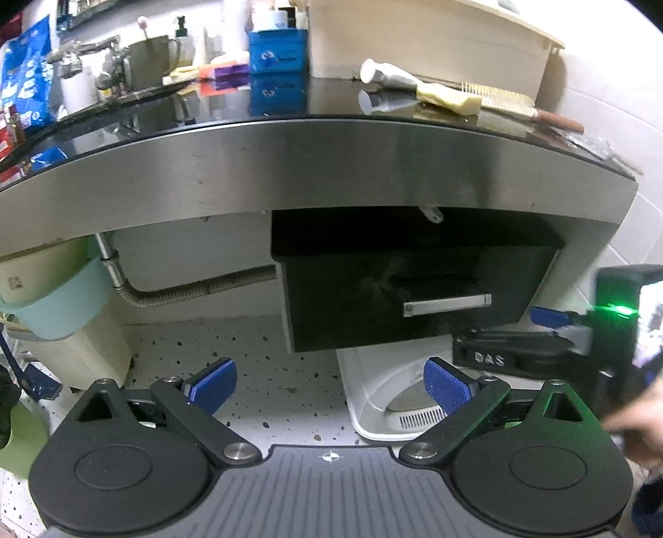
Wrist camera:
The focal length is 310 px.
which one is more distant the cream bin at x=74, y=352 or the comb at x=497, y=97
The cream bin.

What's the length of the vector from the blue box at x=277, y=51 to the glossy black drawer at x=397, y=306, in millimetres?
About 429 mm.

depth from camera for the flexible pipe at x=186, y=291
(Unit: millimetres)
About 637 mm.

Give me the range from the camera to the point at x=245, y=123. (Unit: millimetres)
About 174 mm.

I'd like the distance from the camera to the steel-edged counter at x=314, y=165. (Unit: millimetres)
About 203 mm.

